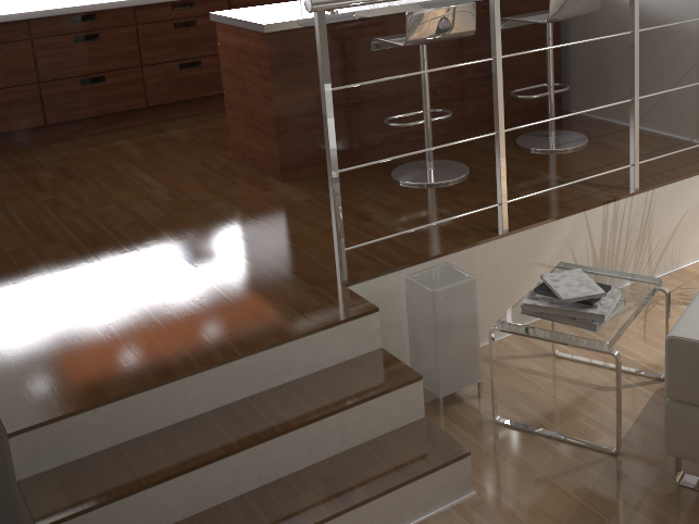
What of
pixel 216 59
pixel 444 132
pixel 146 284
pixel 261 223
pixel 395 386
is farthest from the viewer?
pixel 216 59

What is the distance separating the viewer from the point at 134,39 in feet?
19.2

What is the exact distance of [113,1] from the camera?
568cm

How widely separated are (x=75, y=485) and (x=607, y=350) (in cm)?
162

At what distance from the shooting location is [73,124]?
5.86 m

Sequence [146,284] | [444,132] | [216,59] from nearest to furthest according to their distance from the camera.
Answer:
[146,284]
[444,132]
[216,59]

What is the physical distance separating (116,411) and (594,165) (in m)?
2.63

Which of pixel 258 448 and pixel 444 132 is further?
pixel 444 132

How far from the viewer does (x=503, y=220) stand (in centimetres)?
384

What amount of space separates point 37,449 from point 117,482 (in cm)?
26

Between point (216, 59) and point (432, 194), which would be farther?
point (216, 59)

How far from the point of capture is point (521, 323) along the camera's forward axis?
127 inches

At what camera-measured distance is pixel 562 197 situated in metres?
4.19

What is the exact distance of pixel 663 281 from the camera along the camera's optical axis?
14.3 feet

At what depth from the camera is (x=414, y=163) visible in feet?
15.7

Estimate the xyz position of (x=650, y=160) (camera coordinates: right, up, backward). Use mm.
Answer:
(1360, 453, -4200)

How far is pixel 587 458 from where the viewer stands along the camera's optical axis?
10.4 feet

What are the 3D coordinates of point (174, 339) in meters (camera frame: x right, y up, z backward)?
(-0.57, -0.25, -3.24)

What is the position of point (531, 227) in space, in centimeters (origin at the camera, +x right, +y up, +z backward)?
(75, 14, -391)

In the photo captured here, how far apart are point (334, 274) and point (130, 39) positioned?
9.59 ft

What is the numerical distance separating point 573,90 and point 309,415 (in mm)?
3225

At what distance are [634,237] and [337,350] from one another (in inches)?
66.4

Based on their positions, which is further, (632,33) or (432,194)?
(432,194)
